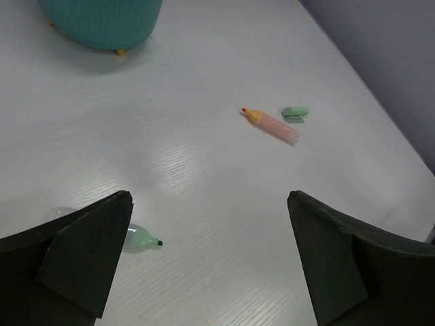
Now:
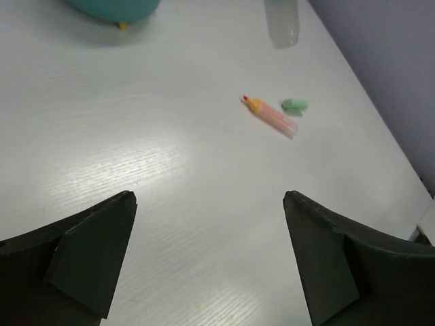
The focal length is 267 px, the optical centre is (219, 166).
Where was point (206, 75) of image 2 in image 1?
[204, 91]
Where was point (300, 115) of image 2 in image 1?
[302, 122]
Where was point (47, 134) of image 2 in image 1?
[54, 161]
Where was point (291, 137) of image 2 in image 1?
[293, 145]
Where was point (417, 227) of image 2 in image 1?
[434, 227]
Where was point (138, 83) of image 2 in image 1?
[138, 105]
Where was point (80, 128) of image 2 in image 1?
[84, 152]
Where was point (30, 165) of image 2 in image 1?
[39, 192]
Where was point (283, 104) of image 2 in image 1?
[283, 112]
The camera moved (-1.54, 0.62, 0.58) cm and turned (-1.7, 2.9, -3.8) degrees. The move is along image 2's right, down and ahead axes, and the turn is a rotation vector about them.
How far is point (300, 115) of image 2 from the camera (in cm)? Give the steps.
Same point in image 1: (302, 122)
Lens distortion: small
Without the rotation = (302, 122) rotated by (1.7, -2.9, 3.8) degrees = (291, 120)
Disparity in x = 291 - 300 = -9 px, too small to triangulate
Estimated depth ≈ 45.9 cm
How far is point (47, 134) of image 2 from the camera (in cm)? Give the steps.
Same point in image 1: (54, 161)
Lens distortion: small
Without the rotation = (54, 161) rotated by (1.7, -2.9, 3.8) degrees = (35, 141)
Disparity in x = 35 - 47 = -12 px
Pixels from centre = 35 - 219 = -184 px
Depth = (focal length * move right - pixels from centre * move ahead) / disparity = (267 * (-1.54) - (-184) * 0.58) / (-12) = (-411.18 - (-106.72)) / (-12) = -304.46 / (-12) = 25.4 cm
